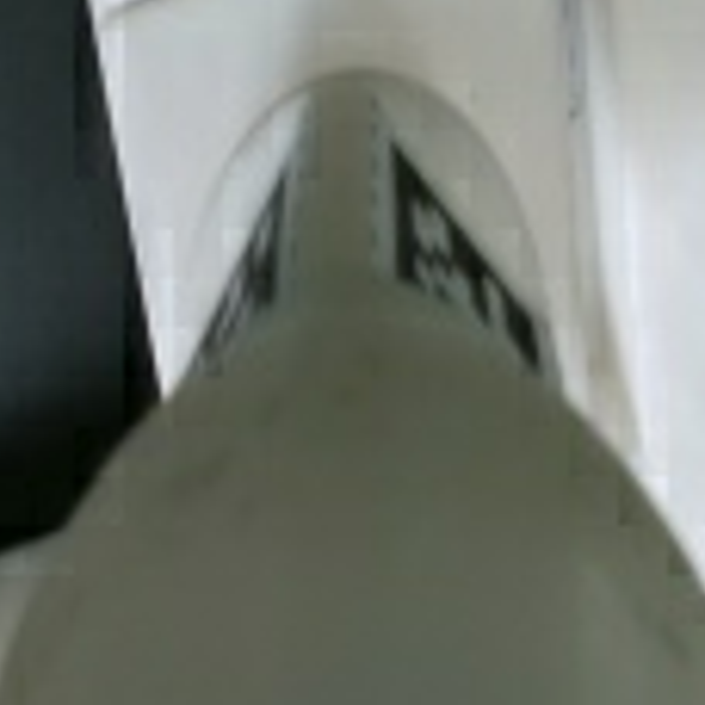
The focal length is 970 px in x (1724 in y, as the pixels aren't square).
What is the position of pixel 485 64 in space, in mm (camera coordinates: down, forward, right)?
(-21, 125, 17)

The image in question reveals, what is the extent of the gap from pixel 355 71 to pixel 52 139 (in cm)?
8.7

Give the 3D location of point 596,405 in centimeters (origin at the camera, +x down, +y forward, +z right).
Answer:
(0.5, 18.9, 4.6)

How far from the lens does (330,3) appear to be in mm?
122

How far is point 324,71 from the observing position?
124 millimetres

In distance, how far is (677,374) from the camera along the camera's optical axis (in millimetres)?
175

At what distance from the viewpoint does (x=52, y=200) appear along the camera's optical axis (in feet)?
0.62

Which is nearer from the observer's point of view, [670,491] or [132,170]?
[132,170]

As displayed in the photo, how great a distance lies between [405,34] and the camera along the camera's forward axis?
123 millimetres

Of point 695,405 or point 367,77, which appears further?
point 695,405

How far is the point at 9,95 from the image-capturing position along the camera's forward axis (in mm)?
184

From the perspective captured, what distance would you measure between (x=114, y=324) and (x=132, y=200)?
72 mm

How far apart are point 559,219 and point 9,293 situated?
0.377 ft

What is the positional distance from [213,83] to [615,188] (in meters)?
0.08

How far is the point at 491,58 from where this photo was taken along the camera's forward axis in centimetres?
12.5

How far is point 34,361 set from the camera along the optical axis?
0.646ft

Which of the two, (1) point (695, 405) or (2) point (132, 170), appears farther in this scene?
(1) point (695, 405)

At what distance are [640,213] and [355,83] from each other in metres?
0.07

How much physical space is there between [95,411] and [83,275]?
0.057 ft

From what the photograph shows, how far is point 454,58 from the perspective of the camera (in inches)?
4.90

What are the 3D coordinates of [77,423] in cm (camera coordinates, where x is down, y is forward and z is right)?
(0.8, 20.1, -5.7)
